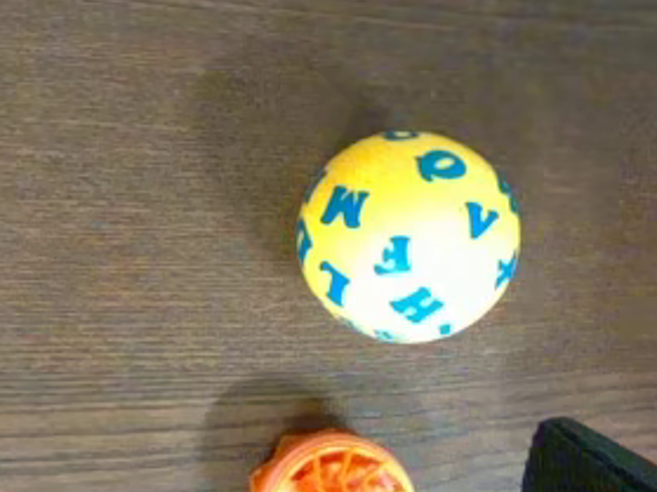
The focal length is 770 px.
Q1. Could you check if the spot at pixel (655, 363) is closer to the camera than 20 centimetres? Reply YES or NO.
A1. NO.

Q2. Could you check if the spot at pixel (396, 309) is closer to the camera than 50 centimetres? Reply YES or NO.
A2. YES.

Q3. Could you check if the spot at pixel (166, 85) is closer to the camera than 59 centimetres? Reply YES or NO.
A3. YES.

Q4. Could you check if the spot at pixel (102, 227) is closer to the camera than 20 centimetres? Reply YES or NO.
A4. NO.

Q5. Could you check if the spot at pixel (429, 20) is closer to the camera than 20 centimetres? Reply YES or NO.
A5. NO.

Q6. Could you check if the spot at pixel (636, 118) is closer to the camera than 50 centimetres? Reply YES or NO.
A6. YES.

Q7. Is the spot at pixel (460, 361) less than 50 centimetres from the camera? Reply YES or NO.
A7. YES.

